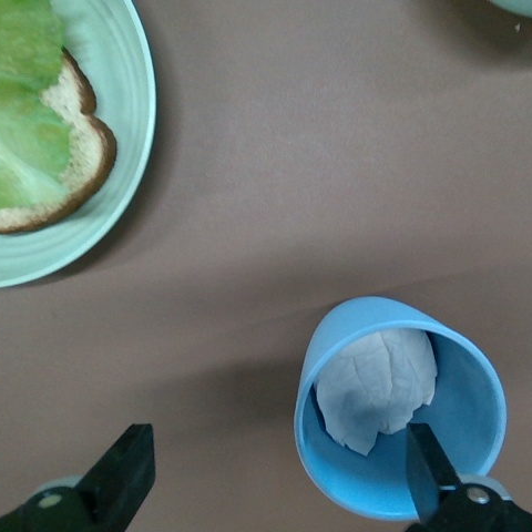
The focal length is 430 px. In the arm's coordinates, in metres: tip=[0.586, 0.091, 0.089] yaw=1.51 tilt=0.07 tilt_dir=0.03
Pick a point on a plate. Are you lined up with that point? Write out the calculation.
Plate: pixel (106, 39)
Spot straight below the gripper: (290, 350)
Offset right in the picture ≈ -0.092 m
Offset up in the picture ≈ 0.175 m
Picture right, in the arm's axes = (cos(yaw), sin(yaw)) = (cos(1.51), sin(1.51)) = (0.061, 0.998)
Picture up, in the arm's axes = (-sin(yaw), cos(yaw)) = (-0.998, 0.061)
Move = offset right × picture right + offset up × picture up = -0.092 × (0.061, 0.998) + 0.175 × (-0.998, 0.061) = (-0.180, -0.081) m
Goal = tip + move = (0.586, 0.091) + (-0.180, -0.081) = (0.406, 0.010) m
Length of the move = √((-0.180)² + (-0.081)²) = 0.197 m
Lined up (within 0.02 m)? 0.197 ≥ 0.02, so no
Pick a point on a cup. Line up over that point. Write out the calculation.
Cup: pixel (466, 415)
Spot straight below the gripper: (290, 350)
Offset right in the picture ≈ 0.081 m
Offset up in the picture ≈ -0.007 m
Picture right, in the arm's axes = (cos(yaw), sin(yaw)) = (cos(1.51), sin(1.51)) = (0.061, 0.998)
Picture up, in the arm's axes = (-sin(yaw), cos(yaw)) = (-0.998, 0.061)
Move = offset right × picture right + offset up × picture up = 0.081 × (0.061, 0.998) + (-0.007) × (-0.998, 0.061) = (0.012, 0.080) m
Goal = tip + move = (0.586, 0.091) + (0.012, 0.080) = (0.598, 0.171) m
Length of the move = √(0.012² + 0.080²) = 0.081 m
Already lined up (within 0.02 m)? 0.081 ≥ 0.02, so no
